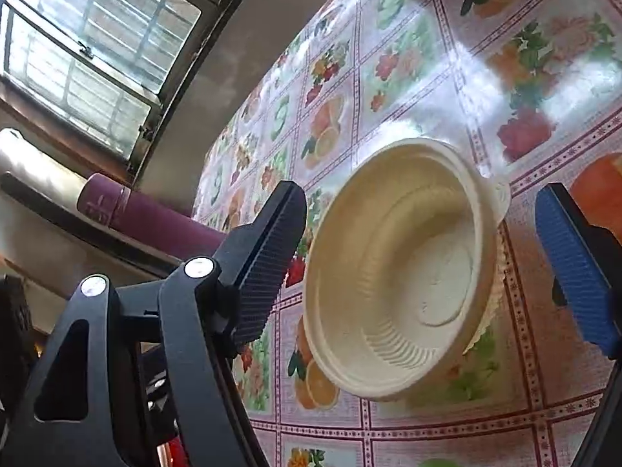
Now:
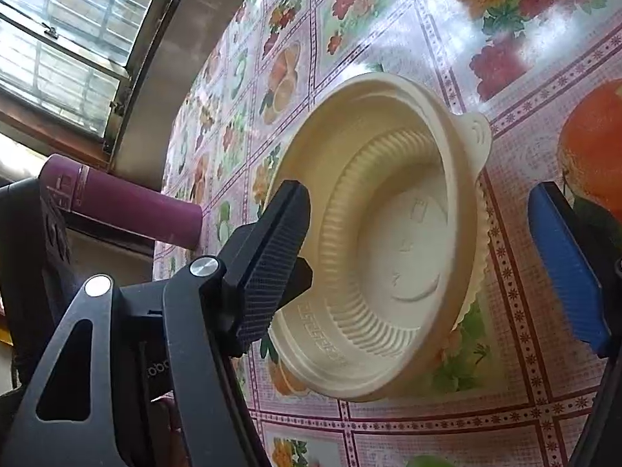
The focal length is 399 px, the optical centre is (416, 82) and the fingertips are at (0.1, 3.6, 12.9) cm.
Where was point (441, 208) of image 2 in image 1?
[466, 250]
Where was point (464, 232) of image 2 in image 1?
[484, 270]
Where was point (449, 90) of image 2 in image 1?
[479, 154]
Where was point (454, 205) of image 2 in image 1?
[479, 246]
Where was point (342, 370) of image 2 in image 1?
[368, 378]
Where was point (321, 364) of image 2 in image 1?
[355, 374]
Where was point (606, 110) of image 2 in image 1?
[604, 177]
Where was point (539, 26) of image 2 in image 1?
[556, 105]
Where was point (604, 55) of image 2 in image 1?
[606, 132]
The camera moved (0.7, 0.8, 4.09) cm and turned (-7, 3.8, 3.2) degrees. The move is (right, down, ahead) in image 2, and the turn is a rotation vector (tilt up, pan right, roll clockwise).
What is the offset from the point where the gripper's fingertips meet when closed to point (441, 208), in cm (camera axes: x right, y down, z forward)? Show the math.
In image 1: (466, 250)
Lens distortion: too large to triangulate
Estimated depth ≈ 17.9 cm
Right of the camera ≈ 1.1 cm
Down from the camera ≈ 5.9 cm
From the fingertips = (right, down, depth) − fingertips = (1.1, 5.9, 17.9) − (0.1, 3.6, 12.9) = (1.0, 2.3, 5.0) cm
Is that point where the fingertips would close? no
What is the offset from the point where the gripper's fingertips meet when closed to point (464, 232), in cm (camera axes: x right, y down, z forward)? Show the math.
In image 1: (484, 270)
Lens distortion: too large to triangulate
Estimated depth ≈ 11.2 cm
Right of the camera ≈ 1.4 cm
Down from the camera ≈ 4.4 cm
From the fingertips = (right, down, depth) − fingertips = (1.4, 4.4, 11.2) − (0.1, 3.6, 12.9) = (1.3, 0.8, -1.7) cm
Is that point where the fingertips would close? yes
